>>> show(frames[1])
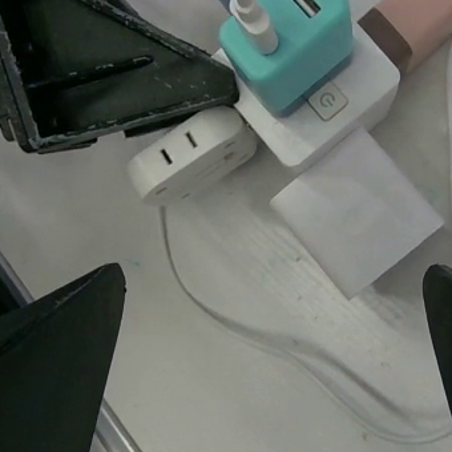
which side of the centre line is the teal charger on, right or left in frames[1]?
Right.
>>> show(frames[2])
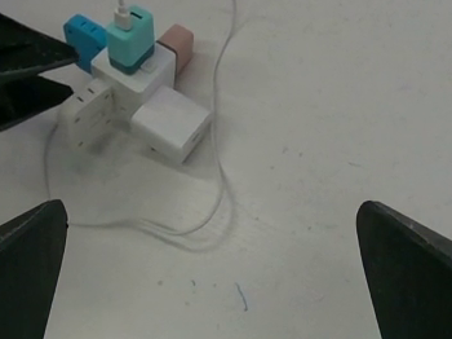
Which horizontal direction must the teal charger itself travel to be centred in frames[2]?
Right.
